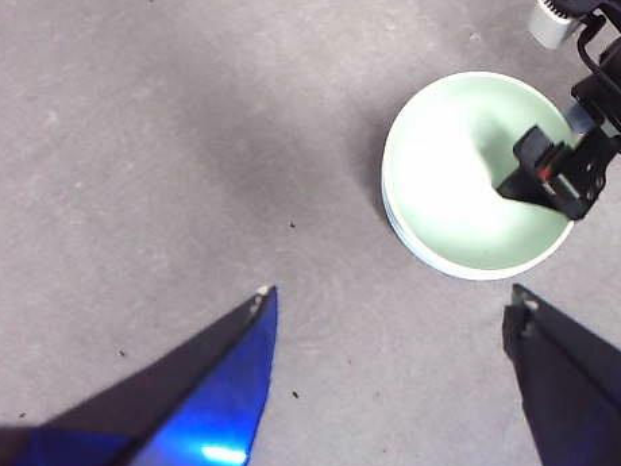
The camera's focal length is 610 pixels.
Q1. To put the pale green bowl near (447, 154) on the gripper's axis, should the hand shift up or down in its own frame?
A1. down

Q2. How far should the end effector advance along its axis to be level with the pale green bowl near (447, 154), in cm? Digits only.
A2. 33

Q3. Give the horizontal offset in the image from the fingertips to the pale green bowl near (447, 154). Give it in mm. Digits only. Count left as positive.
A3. -41

